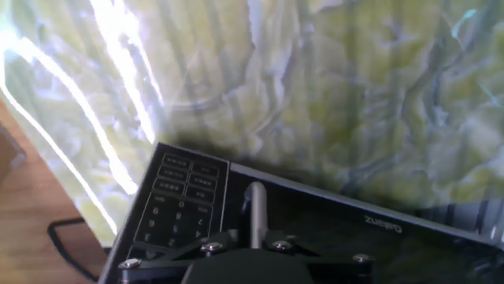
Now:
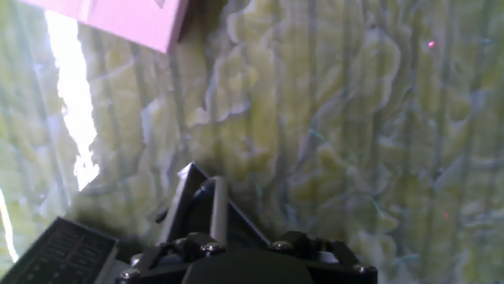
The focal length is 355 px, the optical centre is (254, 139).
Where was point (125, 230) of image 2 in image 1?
[236, 149]
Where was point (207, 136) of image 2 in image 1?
[336, 25]
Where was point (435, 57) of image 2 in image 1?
out of view
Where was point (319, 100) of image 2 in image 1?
out of view
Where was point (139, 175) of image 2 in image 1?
[248, 85]
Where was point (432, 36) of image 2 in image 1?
out of view
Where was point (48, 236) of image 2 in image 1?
[160, 166]
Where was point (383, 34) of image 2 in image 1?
out of view
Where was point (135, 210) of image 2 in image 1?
[245, 126]
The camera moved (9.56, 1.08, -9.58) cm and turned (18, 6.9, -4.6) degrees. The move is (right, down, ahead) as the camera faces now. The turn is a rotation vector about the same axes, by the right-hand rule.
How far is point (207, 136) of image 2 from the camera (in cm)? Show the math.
Match in image 1: (336, 25)
Lens distortion: small
With the camera's turn undone = (336, 25) rotated by (-18, -6.9, 4.6) degrees = (293, 146)
Parallax in x = 293 - 207 = 86 px
Pixels from centre = 293 - 254 = 39 px
Depth = (focal length · move right - pixels from centre · move ahead) / parallax = (355 · 9.56 - 39 · (-9.58)) / 86 = (3393.8 - (-373.62)) / 86 = 3767.42 / 86 = 43.8 cm
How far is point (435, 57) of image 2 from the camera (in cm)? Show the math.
Match in image 1: out of view, so can't triangulate
Depth ≈ 42.1 cm
